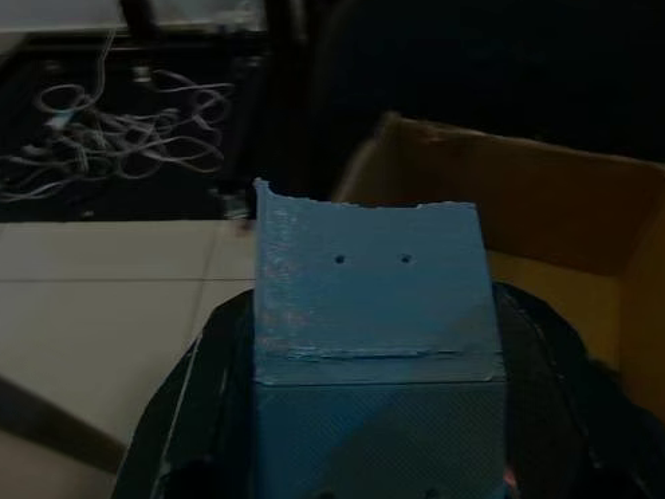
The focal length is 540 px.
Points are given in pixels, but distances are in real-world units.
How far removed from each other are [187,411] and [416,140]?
57.6 centimetres

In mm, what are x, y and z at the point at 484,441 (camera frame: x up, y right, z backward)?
(-31, 24, -89)

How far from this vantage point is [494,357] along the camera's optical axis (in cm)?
8.7

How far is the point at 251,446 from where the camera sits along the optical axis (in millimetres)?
80

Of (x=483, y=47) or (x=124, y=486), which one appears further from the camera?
(x=483, y=47)

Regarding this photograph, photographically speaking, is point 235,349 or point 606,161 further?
point 606,161

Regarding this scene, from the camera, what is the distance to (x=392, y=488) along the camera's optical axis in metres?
0.09

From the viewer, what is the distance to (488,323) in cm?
9.1

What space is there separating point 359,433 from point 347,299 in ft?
0.07

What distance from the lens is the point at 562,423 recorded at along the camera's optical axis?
75 mm

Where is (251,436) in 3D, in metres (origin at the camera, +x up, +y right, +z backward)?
(-0.027, -0.012, -0.080)

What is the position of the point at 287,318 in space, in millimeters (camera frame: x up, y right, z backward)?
(-11, -7, -88)

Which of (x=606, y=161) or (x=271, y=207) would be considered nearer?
(x=271, y=207)

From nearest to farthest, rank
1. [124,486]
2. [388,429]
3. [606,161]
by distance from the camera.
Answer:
[124,486] → [388,429] → [606,161]

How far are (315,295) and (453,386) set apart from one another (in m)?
0.03

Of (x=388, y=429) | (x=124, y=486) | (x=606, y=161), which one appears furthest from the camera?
(x=606, y=161)

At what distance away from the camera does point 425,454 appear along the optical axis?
0.293 ft

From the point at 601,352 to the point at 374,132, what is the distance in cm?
35.1

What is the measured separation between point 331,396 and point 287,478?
0.01 meters

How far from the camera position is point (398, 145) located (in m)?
0.63

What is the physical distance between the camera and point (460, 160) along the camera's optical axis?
61.7cm

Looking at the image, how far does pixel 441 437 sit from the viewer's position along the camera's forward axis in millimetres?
89

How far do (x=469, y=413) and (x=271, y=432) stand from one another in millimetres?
31
